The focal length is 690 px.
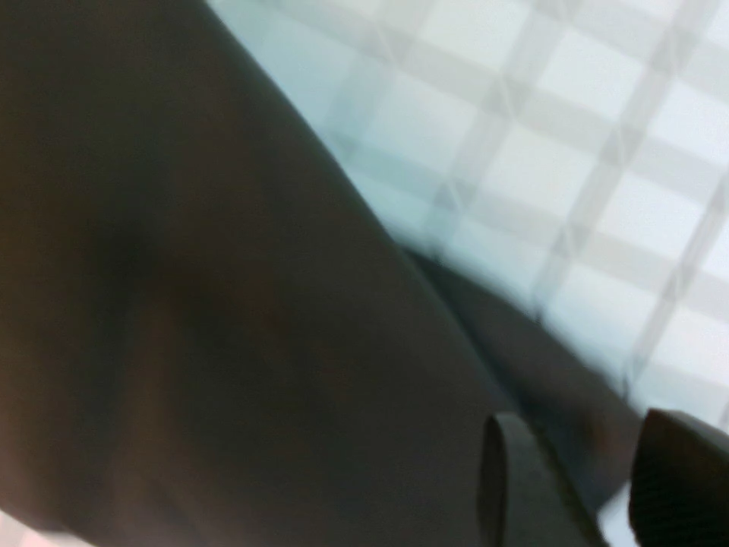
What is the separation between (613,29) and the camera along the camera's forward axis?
0.778ft

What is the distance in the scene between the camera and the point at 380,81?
229 millimetres

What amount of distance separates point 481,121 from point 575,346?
0.293 feet

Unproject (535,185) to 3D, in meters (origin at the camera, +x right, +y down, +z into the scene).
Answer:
(0.059, -0.030, 0.242)

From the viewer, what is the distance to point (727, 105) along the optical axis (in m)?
0.247

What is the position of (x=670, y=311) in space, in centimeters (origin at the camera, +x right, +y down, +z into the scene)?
(11.1, 1.4, 25.6)

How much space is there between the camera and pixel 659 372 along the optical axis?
0.856 feet

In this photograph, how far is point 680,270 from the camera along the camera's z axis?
25.3 centimetres

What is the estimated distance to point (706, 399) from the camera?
0.265 meters

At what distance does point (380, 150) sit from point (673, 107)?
0.337 feet

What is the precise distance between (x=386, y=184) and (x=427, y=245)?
0.085 ft

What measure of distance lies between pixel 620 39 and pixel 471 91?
2.10 inches

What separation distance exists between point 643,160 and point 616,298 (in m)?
0.049

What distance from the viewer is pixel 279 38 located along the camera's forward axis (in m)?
0.223

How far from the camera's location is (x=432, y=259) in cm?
24.2

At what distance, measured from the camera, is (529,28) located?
233 millimetres

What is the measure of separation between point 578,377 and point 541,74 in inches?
4.26

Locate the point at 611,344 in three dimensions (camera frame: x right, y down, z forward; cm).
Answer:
(9.0, 2.6, 25.6)
